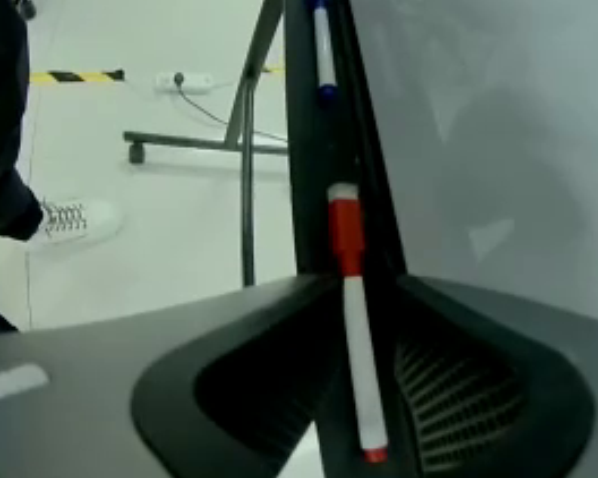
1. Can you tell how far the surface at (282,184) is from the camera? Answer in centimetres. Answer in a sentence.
In camera coordinates, the surface at (282,184) has a depth of 106.9 cm.
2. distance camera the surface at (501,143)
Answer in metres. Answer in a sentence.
The distance between the lens and the surface at (501,143) is 0.094 m.
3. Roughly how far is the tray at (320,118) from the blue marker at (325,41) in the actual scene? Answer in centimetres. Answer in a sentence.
The straight-line distance between the tray at (320,118) and the blue marker at (325,41) is 5.5 cm.
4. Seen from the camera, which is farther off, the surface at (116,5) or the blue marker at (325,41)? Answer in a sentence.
Seen from the camera, of the surface at (116,5) and the blue marker at (325,41) the further one is the surface at (116,5).
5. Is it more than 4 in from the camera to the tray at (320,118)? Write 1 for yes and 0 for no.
1
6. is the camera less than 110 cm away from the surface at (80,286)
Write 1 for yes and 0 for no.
1
